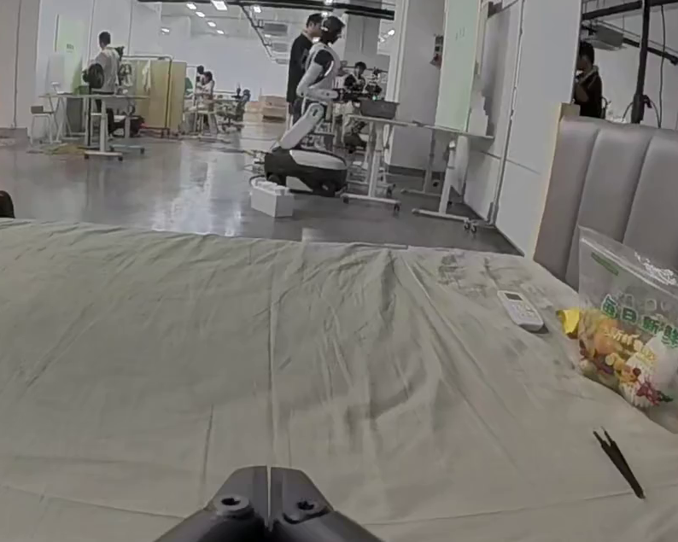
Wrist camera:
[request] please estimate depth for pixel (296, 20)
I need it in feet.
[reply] 21.9 feet
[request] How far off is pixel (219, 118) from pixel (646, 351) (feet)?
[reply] 22.5 feet
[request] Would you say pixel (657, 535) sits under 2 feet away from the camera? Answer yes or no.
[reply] yes
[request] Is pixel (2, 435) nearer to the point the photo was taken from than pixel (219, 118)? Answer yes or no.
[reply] yes
